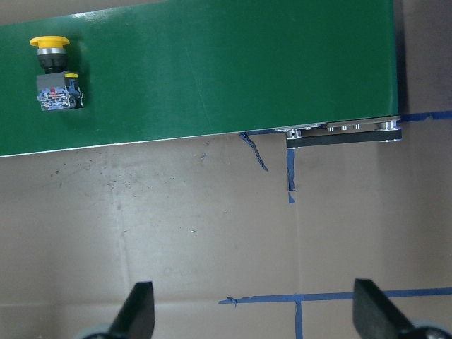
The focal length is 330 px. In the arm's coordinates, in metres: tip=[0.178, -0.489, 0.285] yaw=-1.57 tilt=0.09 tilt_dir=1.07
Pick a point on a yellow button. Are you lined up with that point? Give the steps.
Yellow button: pixel (53, 70)
Where the gripper would land: (253, 196)
Offset right in the image: about -0.220 m
Offset up in the image: about 0.159 m
Image right, in the arm's axes = (cos(yaw), sin(yaw)) = (cos(-1.57), sin(-1.57)) = (0.001, -1.000)
Image up, in the arm's axes = (-sin(yaw), cos(yaw)) = (1.000, 0.001)
Move = offset right * image right + offset up * image up = -0.220 * (0.001, -1.000) + 0.159 * (1.000, 0.001) = (0.159, 0.220) m
Goal = tip + move = (0.178, -0.489) + (0.159, 0.220) = (0.337, -0.269) m
Length of the move = sqrt(0.159^2 + 0.220^2) = 0.271 m
Lined up (within 0.02 m)? 0.271 >= 0.02, so no
